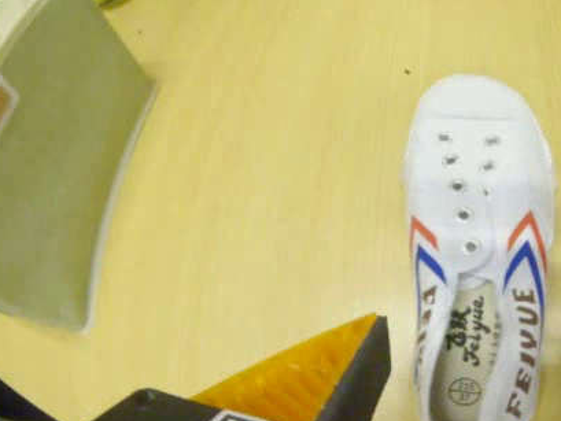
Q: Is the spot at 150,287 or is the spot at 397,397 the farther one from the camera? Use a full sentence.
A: Between the spot at 150,287 and the spot at 397,397, the one lying at greater depth is the spot at 150,287.
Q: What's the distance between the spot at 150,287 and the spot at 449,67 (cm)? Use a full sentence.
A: A straight line from the spot at 150,287 to the spot at 449,67 would be 30.5cm long.
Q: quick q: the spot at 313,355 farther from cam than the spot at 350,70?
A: No
